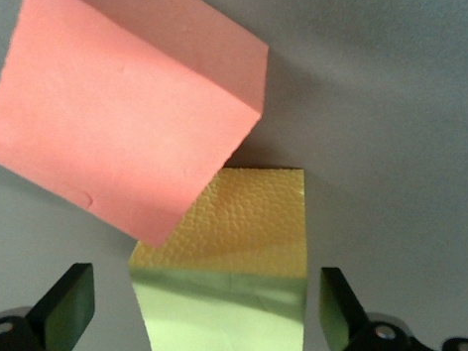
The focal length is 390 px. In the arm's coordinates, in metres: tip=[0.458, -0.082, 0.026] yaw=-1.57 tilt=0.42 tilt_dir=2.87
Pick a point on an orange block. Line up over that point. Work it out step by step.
Orange block: at (127, 97)
Going straight down, the gripper lands at: (207, 286)
Offset right in the image ~ -0.010 m
Offset up in the image ~ 0.097 m
Image right, in the arm's axes = (cos(yaw), sin(yaw)) = (cos(-1.57), sin(-1.57)) = (0.001, -1.000)
Image up, in the arm's axes = (-sin(yaw), cos(yaw)) = (1.000, 0.001)
Move = offset right * image right + offset up * image up = -0.010 * (0.001, -1.000) + 0.097 * (1.000, 0.001) = (0.097, 0.010) m
New position = tip + move = (0.458, -0.082) + (0.097, 0.010) = (0.555, -0.072) m
Distance to move = sqrt(0.097**2 + 0.010**2) = 0.098 m
Lined up to begin with (within 0.02 m)? 0.098 >= 0.02, so no
